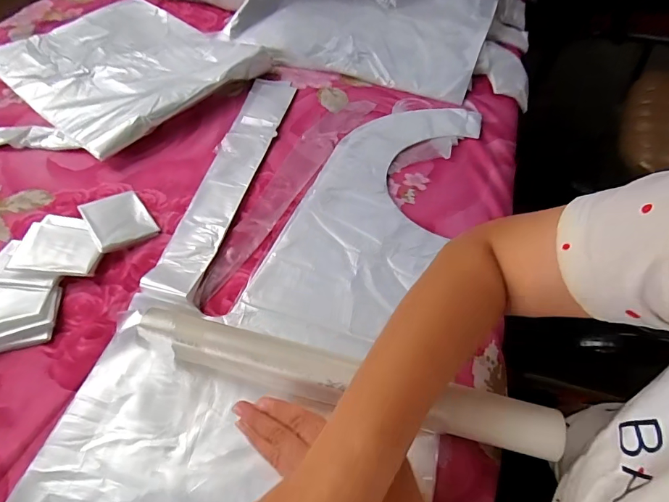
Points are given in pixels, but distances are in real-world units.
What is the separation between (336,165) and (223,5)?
487 millimetres

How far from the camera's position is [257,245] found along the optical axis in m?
0.459

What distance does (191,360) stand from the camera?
35.4 centimetres

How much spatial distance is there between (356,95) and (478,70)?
0.214 meters

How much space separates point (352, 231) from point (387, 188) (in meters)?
0.083

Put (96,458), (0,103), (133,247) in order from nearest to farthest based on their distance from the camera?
(96,458) < (133,247) < (0,103)

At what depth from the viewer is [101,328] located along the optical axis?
395 mm

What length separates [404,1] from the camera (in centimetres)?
73.6

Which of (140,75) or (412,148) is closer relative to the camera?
(412,148)

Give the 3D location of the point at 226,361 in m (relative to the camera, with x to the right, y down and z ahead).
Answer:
(-0.093, 0.096, 0.353)

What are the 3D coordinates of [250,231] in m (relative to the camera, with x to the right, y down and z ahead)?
(-0.097, -0.022, 0.470)

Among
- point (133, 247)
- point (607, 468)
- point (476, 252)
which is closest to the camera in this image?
point (607, 468)

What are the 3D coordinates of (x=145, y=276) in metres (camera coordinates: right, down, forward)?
(-0.195, 0.026, 0.420)

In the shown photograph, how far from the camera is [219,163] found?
52.7 centimetres

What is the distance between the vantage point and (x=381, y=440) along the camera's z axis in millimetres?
219

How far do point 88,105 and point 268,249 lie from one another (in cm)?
36.8

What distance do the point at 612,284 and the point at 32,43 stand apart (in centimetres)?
88.8

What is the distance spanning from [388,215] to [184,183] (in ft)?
0.856

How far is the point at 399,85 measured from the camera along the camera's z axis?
0.639 meters

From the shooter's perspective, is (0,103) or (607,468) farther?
(0,103)

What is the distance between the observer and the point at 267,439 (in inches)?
12.06

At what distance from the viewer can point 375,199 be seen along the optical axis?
495 millimetres
